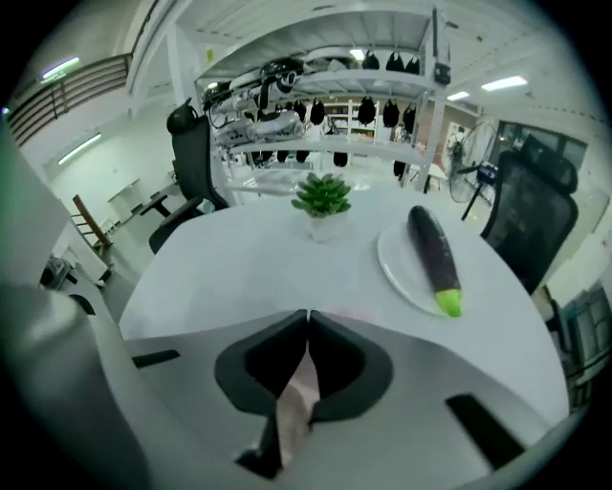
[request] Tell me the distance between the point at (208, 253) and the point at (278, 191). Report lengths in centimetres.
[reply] 110.9 cm
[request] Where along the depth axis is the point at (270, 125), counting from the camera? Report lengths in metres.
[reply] 0.902 m
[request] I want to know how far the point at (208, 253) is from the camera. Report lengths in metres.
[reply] 0.203 m
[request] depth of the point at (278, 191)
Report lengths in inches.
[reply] 47.7 in
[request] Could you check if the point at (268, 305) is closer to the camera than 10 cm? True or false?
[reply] False
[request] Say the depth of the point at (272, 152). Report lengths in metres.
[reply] 1.706 m
